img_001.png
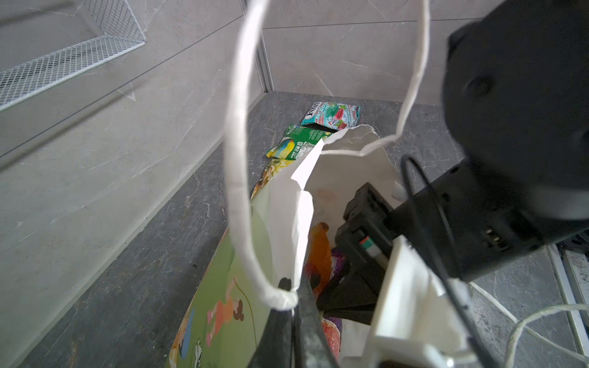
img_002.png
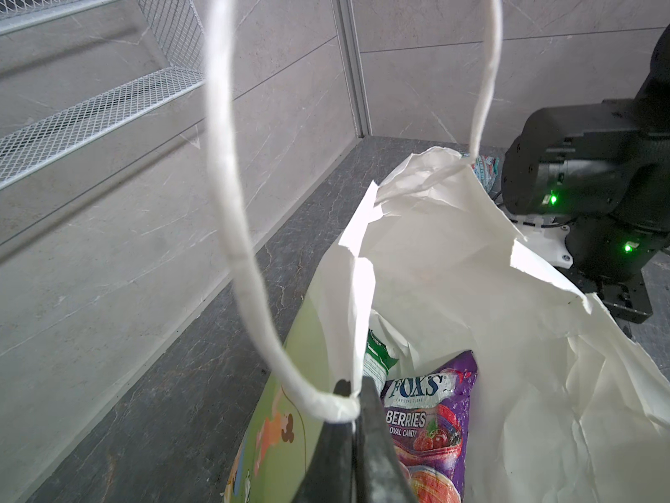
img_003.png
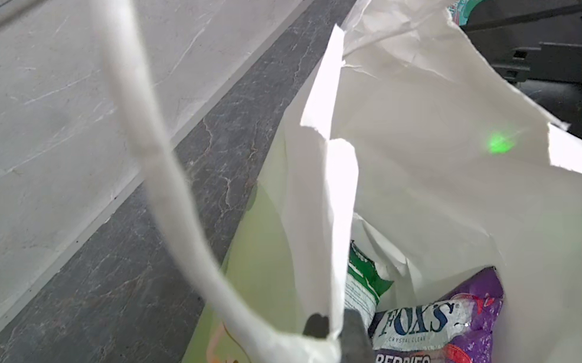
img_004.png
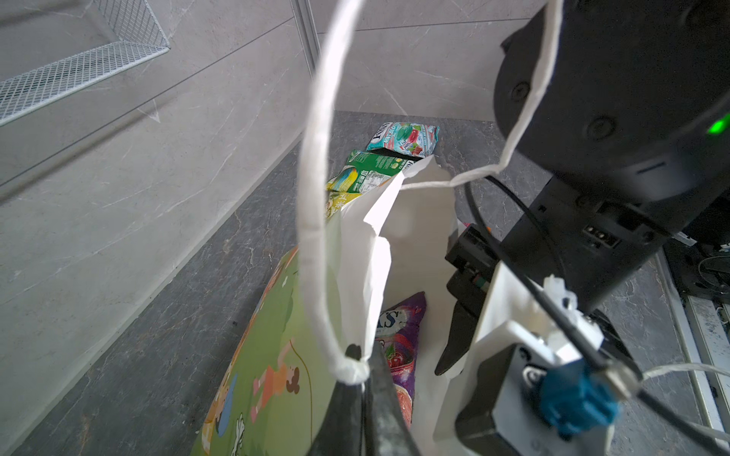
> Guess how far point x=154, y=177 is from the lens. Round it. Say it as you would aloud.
Forty-four centimetres.
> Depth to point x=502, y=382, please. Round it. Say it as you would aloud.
Nine centimetres.
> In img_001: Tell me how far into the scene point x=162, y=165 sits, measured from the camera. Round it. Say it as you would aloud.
Fifty centimetres.
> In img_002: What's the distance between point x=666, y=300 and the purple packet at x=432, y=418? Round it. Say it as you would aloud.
Thirty-three centimetres.
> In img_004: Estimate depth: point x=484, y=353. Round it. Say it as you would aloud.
Ten centimetres.
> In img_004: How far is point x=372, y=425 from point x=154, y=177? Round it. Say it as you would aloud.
Fifty-three centimetres.
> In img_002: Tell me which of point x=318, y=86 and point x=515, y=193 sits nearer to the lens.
Point x=515, y=193.
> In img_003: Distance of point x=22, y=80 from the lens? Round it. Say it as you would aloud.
Forty-two centimetres.
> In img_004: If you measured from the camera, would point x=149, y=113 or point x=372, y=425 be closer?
Point x=372, y=425.
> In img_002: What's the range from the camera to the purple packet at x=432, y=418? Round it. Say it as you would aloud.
Twenty-four centimetres.
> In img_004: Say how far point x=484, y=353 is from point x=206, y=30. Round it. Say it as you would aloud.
Sixty-two centimetres.
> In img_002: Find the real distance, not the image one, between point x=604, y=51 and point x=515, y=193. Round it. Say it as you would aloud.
Forty-nine centimetres.
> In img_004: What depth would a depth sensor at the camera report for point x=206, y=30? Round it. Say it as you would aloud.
Forty-seven centimetres.
